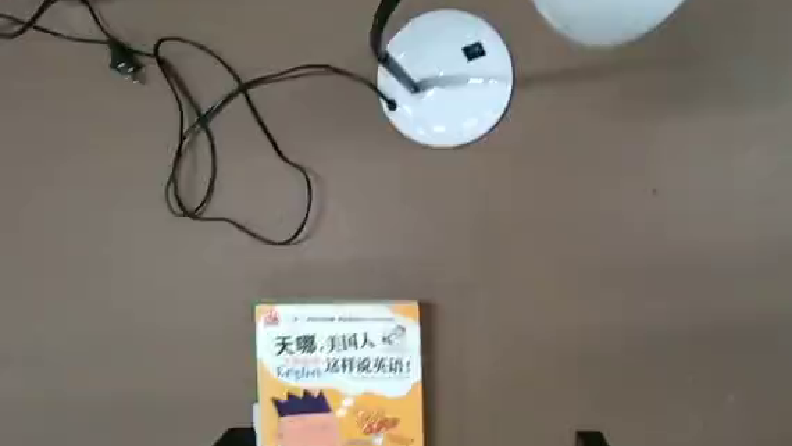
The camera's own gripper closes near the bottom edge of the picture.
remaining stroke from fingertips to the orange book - 392 millimeters
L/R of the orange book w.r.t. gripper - left
